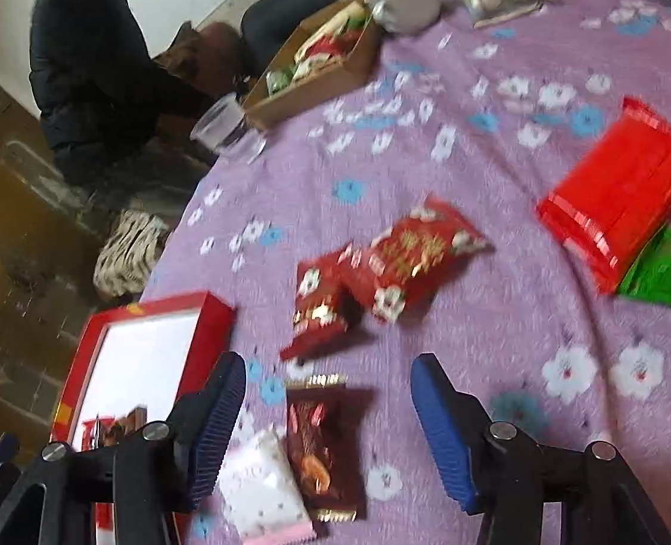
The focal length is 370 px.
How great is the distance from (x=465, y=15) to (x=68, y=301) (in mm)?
3194

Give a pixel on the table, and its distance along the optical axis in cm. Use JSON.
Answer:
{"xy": [522, 332], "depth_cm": 14.8}

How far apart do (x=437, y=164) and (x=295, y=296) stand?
0.13 metres

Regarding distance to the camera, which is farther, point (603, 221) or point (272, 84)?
point (272, 84)

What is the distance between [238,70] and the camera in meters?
1.47

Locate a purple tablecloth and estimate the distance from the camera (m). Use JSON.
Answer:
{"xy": [522, 224], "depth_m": 0.171}

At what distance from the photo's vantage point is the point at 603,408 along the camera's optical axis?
4.25 inches

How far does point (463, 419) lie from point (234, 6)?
2.00 meters

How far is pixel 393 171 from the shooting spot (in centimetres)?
25.7

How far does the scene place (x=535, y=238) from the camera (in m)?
0.16

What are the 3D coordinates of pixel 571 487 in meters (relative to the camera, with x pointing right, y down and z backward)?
(0.052, 0.047, -0.058)

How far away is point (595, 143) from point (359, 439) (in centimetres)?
20.8

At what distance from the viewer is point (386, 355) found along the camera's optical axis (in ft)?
0.61

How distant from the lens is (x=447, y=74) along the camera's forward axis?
0.916ft

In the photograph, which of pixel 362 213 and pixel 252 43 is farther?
pixel 252 43

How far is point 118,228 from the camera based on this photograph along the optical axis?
94.78 inches

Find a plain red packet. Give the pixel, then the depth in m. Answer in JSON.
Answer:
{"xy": [620, 193], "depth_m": 0.132}

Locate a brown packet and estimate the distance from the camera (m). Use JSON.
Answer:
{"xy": [327, 445], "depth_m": 0.161}

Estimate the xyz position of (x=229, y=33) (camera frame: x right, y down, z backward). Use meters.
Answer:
(-0.528, -1.206, -1.507)

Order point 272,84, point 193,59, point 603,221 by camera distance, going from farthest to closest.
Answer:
point 193,59
point 272,84
point 603,221

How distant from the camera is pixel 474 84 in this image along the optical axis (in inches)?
9.68
